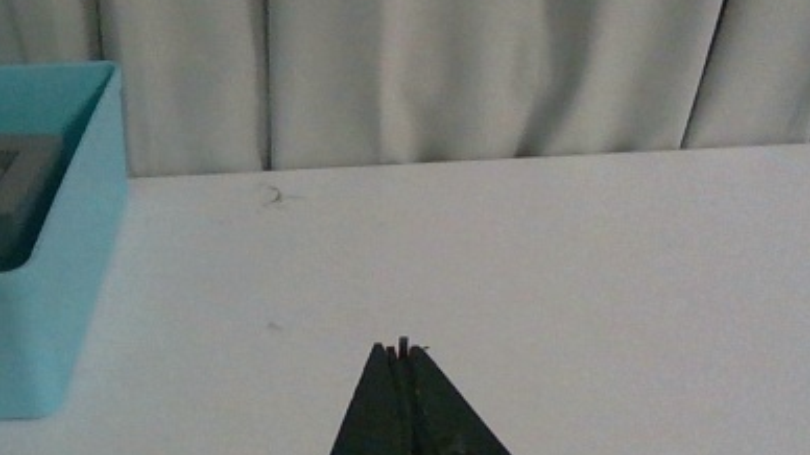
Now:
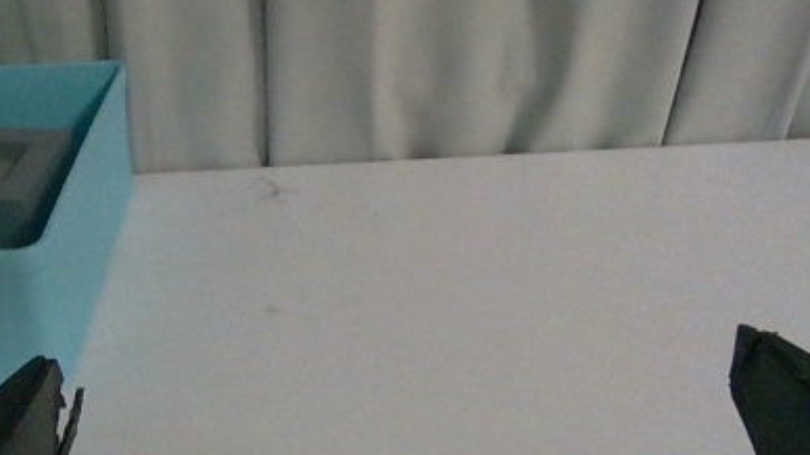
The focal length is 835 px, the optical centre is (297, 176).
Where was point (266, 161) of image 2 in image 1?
[268, 165]
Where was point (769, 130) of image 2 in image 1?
[793, 132]
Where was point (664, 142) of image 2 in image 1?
[684, 145]
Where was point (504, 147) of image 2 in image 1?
[516, 150]
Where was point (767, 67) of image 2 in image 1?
[792, 68]
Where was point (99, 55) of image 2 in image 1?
[93, 55]
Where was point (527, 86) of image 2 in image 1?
[540, 87]
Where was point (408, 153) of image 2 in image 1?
[416, 156]
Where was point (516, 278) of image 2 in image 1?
[531, 293]
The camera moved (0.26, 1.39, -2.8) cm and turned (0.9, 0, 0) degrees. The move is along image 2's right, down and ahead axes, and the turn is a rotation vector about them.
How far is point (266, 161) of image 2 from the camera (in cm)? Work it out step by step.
In image 1: (268, 165)
Lens distortion: small
Corrected for the turn = (268, 165) rotated by (-0.9, 0, 0) degrees = (268, 178)
Shift in y = 178 − 161 = 17 px
Pixels from centre = 178 − 176 = 2 px
Depth = (focal length × move down − pixels from centre × move ahead) / shift = (835 × 1.39 − 2 × (-2.8)) / 17 = (1160.65 − (-5.6)) / 17 = 1166.25 / 17 = 68.6 cm
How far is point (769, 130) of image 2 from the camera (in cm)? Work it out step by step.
In image 1: (793, 132)
Lens distortion: small
Corrected for the turn = (793, 132) rotated by (-0.9, 0, 0) degrees = (793, 145)
Shift in x = 793 − 769 = 24 px
Pixels from centre = 793 − 297 = 496 px
Depth = (focal length × move right − pixels from centre × move ahead) / shift = (835 × 0.26 − 496 × (-2.8)) / 24 = (217.1 − (-1388.8)) / 24 = 1605.9 / 24 = 66.9 cm
